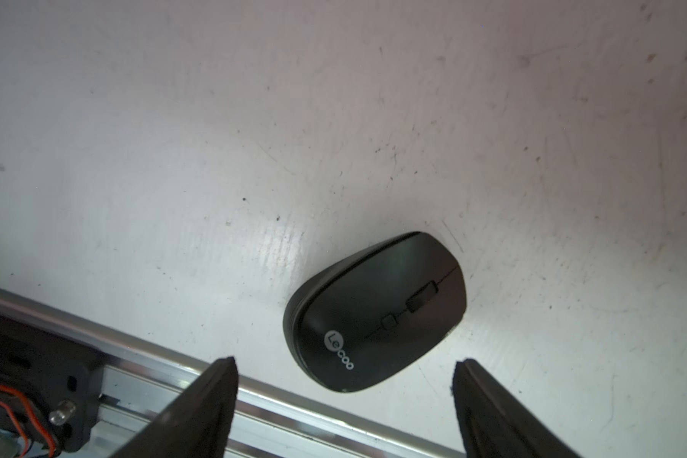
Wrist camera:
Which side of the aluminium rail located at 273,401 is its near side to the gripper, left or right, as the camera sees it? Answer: right
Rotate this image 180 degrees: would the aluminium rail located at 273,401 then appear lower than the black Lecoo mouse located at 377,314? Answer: no
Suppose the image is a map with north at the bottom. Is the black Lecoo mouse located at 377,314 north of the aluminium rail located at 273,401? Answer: no
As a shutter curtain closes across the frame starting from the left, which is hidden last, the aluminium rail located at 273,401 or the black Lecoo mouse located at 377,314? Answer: the black Lecoo mouse
